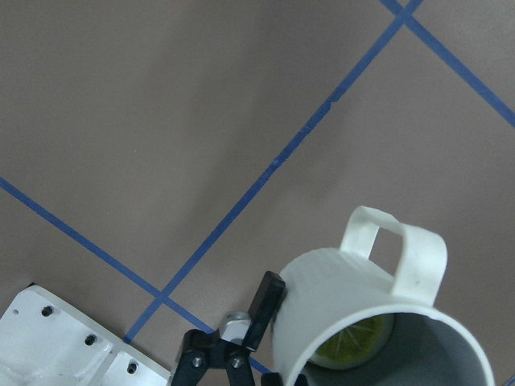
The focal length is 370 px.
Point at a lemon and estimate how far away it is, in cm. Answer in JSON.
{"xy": [354, 350], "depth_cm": 22.7}
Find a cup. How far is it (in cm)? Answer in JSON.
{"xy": [338, 298], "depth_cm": 16.1}
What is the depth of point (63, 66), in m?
0.372
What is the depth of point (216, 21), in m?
0.357
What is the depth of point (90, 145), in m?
0.393
